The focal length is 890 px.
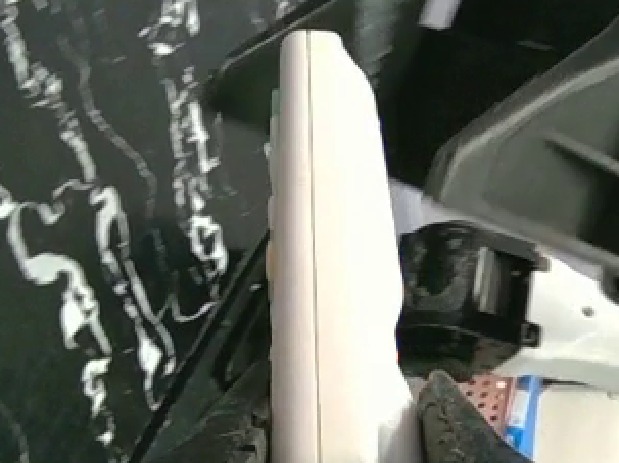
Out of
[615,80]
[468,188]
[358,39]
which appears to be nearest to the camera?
[468,188]

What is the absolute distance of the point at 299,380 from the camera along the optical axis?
11.6cm

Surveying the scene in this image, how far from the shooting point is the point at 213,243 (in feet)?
1.557

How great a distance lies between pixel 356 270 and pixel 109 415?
0.936ft

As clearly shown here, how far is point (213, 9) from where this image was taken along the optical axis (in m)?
0.469

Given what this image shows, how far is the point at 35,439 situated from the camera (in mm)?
345

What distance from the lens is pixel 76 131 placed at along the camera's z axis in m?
0.366

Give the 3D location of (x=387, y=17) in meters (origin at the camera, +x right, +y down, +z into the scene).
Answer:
(0.023, -0.061, 0.256)

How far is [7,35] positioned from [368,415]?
0.262 metres

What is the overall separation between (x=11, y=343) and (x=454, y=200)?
8.45 inches

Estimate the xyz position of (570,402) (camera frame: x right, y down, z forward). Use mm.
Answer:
(919, 601, 3015)

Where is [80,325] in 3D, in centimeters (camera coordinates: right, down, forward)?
(-9.4, 3.9, 37.2)

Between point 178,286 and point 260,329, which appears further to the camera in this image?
point 260,329

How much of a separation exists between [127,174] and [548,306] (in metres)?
0.244

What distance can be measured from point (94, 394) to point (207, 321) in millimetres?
99

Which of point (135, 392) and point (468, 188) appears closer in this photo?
point (468, 188)

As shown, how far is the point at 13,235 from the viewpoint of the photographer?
333 mm

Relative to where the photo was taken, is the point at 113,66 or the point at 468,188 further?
the point at 113,66

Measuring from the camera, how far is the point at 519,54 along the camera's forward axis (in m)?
0.254

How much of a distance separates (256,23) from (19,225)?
231 mm

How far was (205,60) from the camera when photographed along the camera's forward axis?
18.27 inches

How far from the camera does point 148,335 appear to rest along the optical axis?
41.9 cm

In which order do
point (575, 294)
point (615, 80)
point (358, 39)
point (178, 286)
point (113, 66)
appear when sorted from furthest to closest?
point (575, 294) → point (178, 286) → point (113, 66) → point (358, 39) → point (615, 80)
